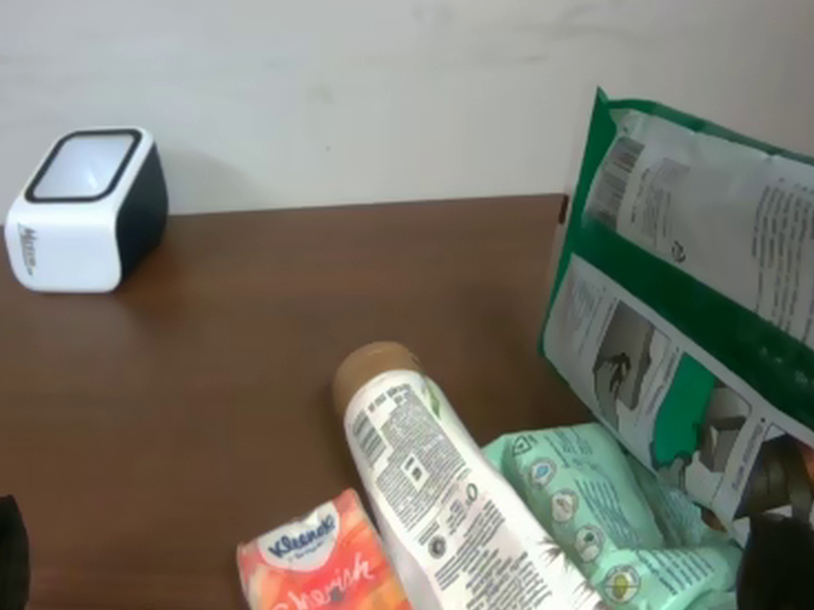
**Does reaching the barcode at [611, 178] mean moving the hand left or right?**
Right

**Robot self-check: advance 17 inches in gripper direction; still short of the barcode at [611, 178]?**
No

